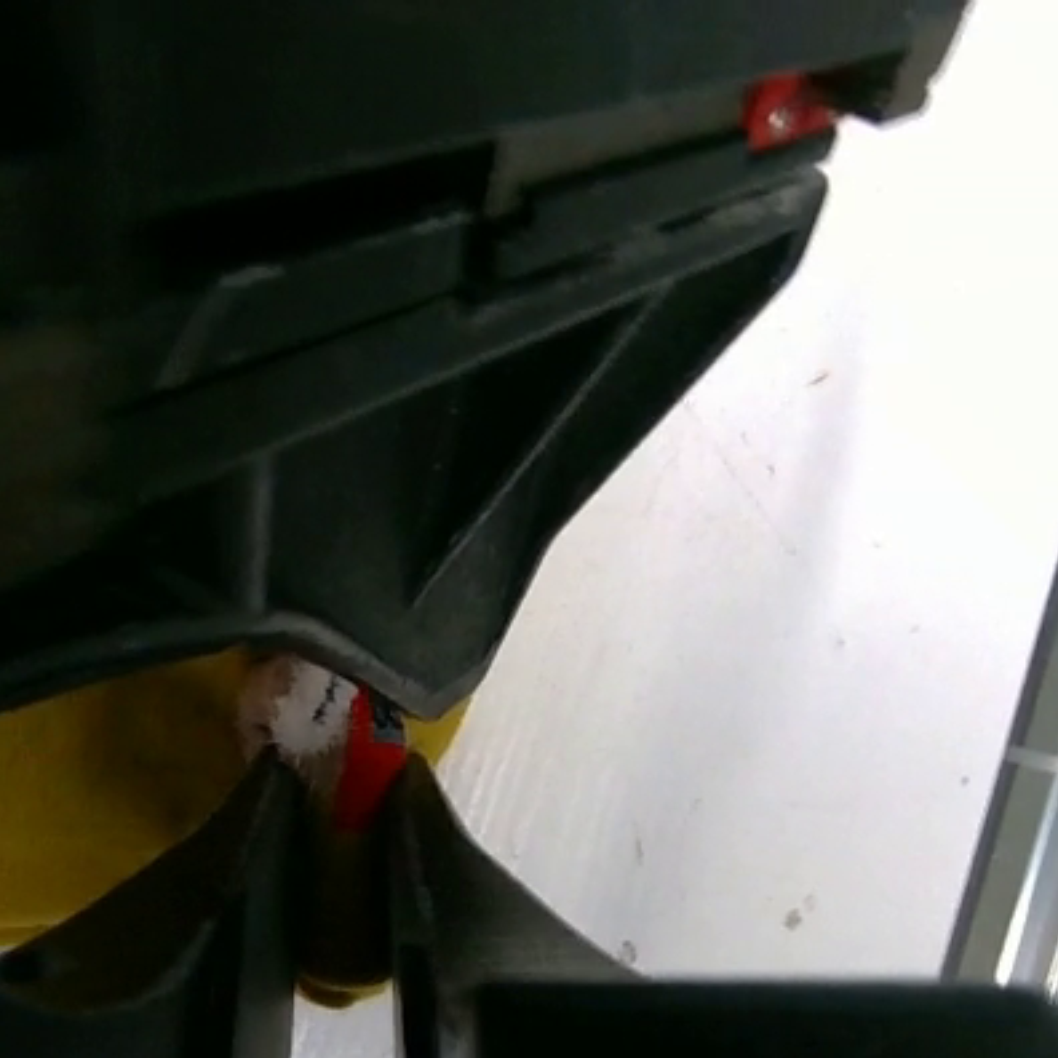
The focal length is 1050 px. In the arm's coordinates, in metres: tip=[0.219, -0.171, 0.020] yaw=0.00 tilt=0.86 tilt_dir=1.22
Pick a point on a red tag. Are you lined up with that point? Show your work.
Red tag: pixel (364, 768)
Going straight down, the gripper lands at: (313, 749)
Error right in the image ≈ -0.004 m
Error up in the image ≈ 0.004 m
Image right, in the arm's axes = (cos(yaw), sin(yaw)) = (cos(0.00), sin(0.00)) = (1.000, 0.000)
Image up, in the arm's axes = (-sin(yaw), cos(yaw)) = (0.000, 1.000)
Move = error right · image right + error up · image up = -0.004 · (1.000, 0.000) + 0.004 · (0.000, 1.000) = (-0.004, 0.004) m
Target = tip + move = (0.219, -0.171) + (-0.004, 0.004) = (0.215, -0.167) m
Length of the move = √((-0.004)² + 0.004²) = 0.006 m
Lined up (within 0.02 m)? 0.006 < 0.02, so yes
